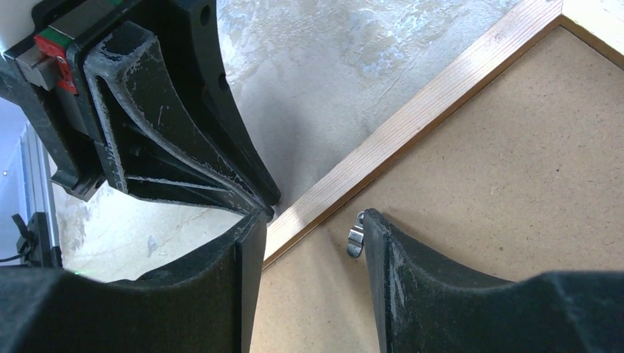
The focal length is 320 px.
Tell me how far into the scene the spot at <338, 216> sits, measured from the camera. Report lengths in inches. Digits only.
6.7
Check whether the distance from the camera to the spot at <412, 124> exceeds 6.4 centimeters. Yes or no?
yes
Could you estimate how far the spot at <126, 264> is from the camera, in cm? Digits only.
30.0
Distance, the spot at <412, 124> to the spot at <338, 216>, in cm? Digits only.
6.0
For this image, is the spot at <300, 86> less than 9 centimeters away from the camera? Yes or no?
no
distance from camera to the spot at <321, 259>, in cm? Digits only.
17.4
